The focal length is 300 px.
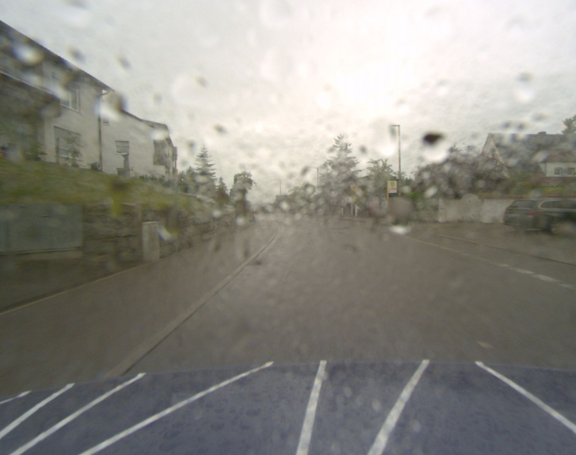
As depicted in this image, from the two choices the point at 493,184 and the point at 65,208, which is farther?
the point at 493,184

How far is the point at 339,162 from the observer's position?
52.0 metres

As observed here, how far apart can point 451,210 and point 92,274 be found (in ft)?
60.8

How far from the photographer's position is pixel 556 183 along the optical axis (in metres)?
27.8

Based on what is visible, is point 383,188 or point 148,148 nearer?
point 383,188

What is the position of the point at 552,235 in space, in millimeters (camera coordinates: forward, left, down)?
(10636, -10369, 316)

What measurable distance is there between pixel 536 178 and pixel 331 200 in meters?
31.3

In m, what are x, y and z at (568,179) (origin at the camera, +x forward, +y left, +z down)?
(29.51, -30.98, -5.16)

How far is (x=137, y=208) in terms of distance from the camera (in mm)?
10346

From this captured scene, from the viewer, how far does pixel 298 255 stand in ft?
34.4

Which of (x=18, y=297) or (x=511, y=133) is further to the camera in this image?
(x=511, y=133)

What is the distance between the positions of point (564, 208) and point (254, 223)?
24333mm

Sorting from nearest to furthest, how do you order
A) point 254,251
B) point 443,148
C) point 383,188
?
point 254,251
point 443,148
point 383,188

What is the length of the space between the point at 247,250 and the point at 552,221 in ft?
38.8

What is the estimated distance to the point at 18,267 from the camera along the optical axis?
7422mm

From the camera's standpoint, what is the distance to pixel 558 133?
33.1 m

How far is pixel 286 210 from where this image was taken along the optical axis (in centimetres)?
7555

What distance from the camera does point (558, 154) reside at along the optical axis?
3084 cm

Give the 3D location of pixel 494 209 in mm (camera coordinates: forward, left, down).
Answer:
(16431, -12245, -1014)

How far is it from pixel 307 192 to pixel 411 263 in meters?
66.7

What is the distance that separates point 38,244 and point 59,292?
80.0 inches

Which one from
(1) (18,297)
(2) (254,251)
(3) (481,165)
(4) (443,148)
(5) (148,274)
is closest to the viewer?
(1) (18,297)

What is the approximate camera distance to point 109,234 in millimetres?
8274
